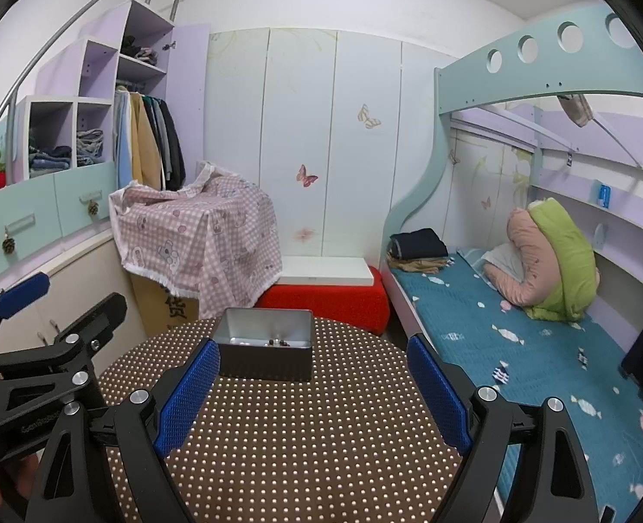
what depth is point column 289, row 495 at
Reply in plain English. Answer: In camera coordinates, point column 289, row 495 has a depth of 0.20 m.
How much further from the lens than point column 290, row 489 is point column 313, row 95? Reply in plain English. Answer: Point column 313, row 95 is more remote from the camera than point column 290, row 489 by 1.14 m.
Please tell me the depth of point column 319, row 250 as seen from the camera. Reply in plain English. Answer: In camera coordinates, point column 319, row 250 has a depth of 1.71 m.
